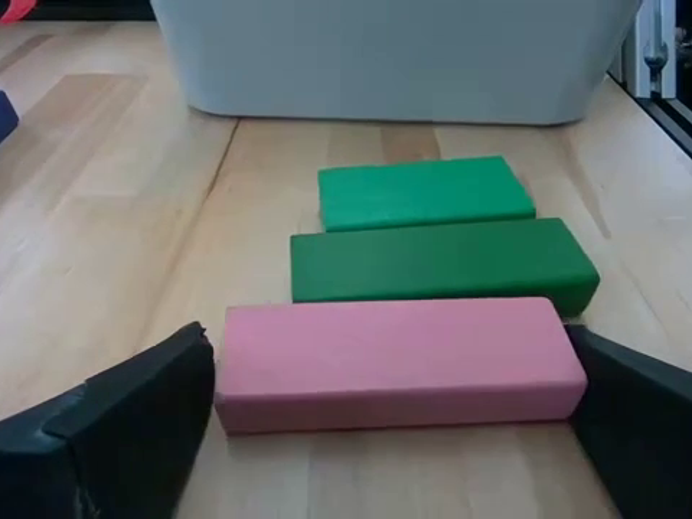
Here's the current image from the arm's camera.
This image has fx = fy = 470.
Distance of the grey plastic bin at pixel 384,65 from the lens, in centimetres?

Approximately 17.7 centimetres

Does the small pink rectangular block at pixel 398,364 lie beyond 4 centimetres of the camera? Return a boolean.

True

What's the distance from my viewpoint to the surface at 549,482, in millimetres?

Approximately 91 millimetres

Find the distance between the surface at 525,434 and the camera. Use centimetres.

Approximately 9.8 centimetres

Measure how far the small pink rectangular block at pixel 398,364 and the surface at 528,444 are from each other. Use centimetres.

Approximately 3.2 centimetres

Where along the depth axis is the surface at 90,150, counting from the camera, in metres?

Approximately 0.180 metres

